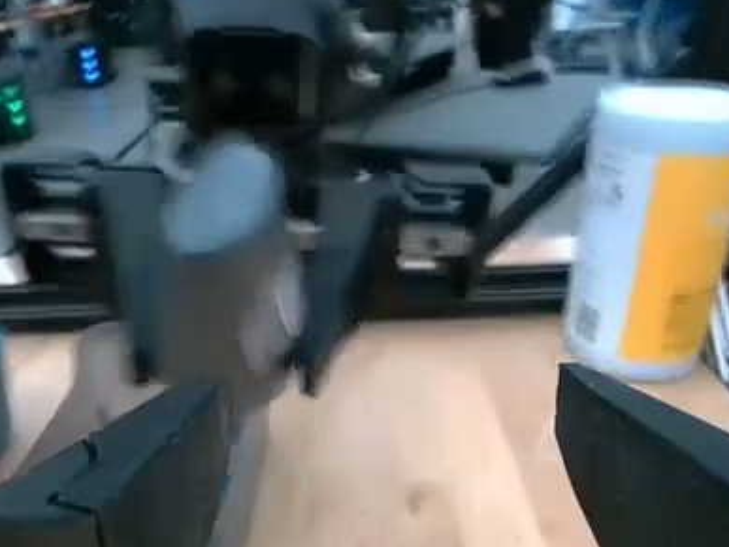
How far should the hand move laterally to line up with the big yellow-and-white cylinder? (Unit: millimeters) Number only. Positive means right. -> 216
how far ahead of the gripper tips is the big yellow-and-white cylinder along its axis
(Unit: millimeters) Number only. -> 315
